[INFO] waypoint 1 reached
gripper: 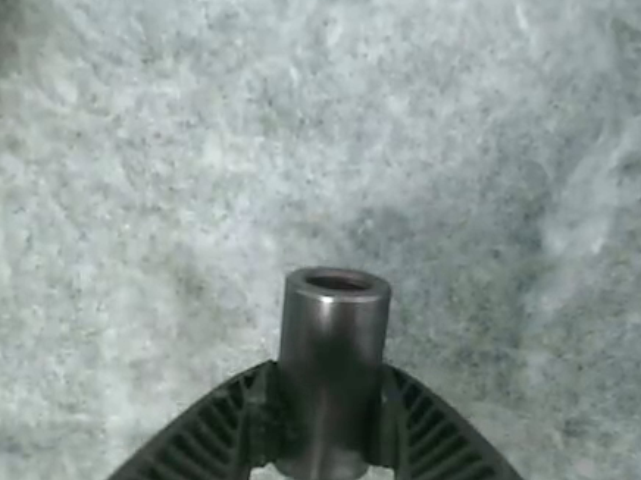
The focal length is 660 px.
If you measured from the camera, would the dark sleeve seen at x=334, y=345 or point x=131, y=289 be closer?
Looks like the dark sleeve seen at x=334, y=345.

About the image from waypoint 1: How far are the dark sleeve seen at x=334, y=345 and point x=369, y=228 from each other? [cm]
Around 3.5 centimetres.

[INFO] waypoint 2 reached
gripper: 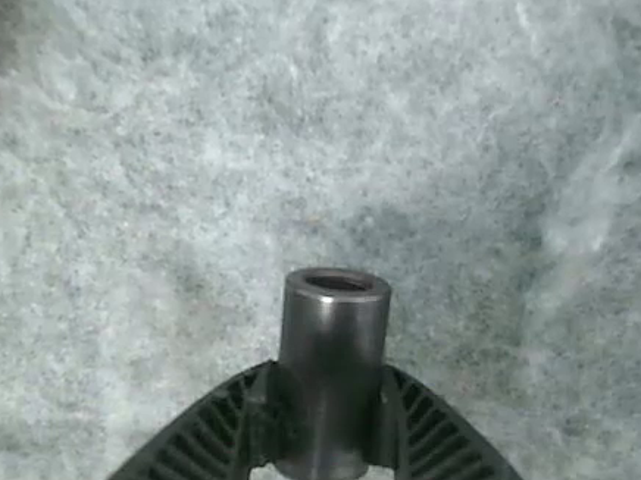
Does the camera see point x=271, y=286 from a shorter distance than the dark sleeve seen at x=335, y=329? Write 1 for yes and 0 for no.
0

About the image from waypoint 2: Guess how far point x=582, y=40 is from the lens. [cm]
Roughly 13.3 centimetres from the viewpoint.

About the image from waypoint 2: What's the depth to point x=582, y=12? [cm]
Looks like 13.3 centimetres.

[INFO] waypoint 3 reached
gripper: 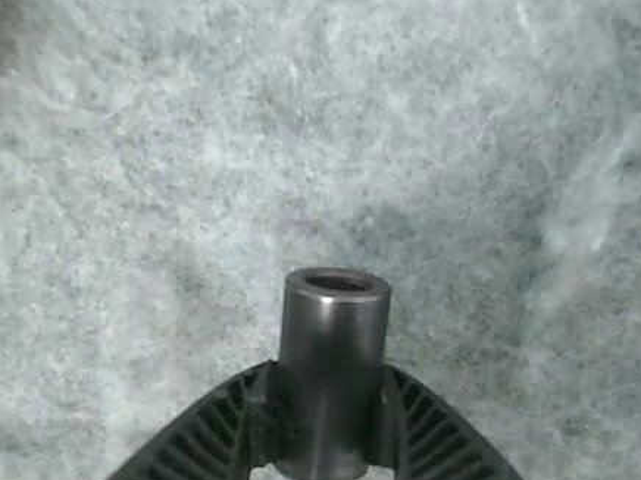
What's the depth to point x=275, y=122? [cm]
Close to 14.2 centimetres.

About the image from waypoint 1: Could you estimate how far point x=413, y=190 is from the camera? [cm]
I'd say 13.8 centimetres.

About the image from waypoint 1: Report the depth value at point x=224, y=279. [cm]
Its depth is about 14.2 centimetres.

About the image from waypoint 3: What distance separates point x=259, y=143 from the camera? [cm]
It's about 14.2 centimetres away.

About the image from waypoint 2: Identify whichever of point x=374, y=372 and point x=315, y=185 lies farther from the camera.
Point x=315, y=185, I'd say.

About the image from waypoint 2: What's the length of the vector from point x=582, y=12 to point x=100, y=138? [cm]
Approximately 10.3 centimetres.

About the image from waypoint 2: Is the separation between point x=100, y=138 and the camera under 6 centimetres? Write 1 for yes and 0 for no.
0

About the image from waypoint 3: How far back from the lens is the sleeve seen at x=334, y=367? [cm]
Looks like 11.2 centimetres.

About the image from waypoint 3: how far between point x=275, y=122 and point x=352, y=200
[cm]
approx 2.3 centimetres

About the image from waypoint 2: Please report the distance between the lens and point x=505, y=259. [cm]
It's roughly 13.4 centimetres from the lens.

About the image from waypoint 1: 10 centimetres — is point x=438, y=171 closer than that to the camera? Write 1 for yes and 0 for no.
0

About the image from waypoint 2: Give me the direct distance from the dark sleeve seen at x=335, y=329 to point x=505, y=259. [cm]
Just about 4.4 centimetres.

